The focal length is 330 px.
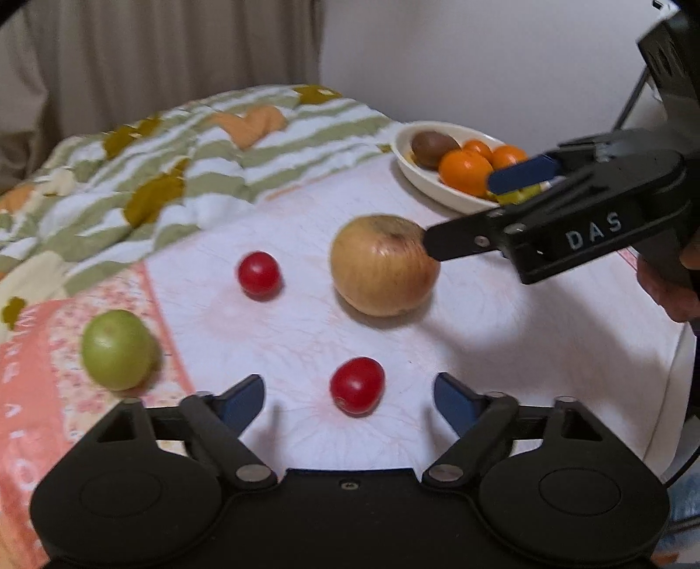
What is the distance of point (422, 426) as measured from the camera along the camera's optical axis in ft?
0.603

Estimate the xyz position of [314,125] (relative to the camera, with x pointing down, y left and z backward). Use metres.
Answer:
(-0.487, 0.095, -0.788)

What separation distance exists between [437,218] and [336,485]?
0.287m

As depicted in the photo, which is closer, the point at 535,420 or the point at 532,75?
the point at 535,420

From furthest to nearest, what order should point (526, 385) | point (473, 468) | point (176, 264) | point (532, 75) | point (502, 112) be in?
point (502, 112)
point (532, 75)
point (176, 264)
point (526, 385)
point (473, 468)

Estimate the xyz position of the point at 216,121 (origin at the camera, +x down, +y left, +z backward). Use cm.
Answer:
(-47.7, 34.7, -70.1)

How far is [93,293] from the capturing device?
215 mm

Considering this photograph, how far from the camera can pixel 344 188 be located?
31.7 cm

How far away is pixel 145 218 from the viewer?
0.534 m

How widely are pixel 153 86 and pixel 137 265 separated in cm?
116.4

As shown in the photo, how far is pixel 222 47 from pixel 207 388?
1365 mm

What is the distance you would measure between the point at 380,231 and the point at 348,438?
123mm

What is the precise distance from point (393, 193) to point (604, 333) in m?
0.253

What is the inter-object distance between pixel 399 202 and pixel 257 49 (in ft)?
4.252

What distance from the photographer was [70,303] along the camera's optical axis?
0.207m

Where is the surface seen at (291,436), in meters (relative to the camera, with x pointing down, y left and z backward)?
(0.074, 0.033, -0.174)

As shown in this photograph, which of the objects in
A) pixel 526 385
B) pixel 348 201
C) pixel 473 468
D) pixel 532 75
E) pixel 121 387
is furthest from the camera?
pixel 532 75

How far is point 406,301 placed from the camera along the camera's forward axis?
0.198m

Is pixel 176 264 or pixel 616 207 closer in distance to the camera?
pixel 616 207

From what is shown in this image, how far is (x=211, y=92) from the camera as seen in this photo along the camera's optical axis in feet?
3.456

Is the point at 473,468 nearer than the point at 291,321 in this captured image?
Yes

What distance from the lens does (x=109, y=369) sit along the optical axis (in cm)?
15.2

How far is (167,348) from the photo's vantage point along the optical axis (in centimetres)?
19.8
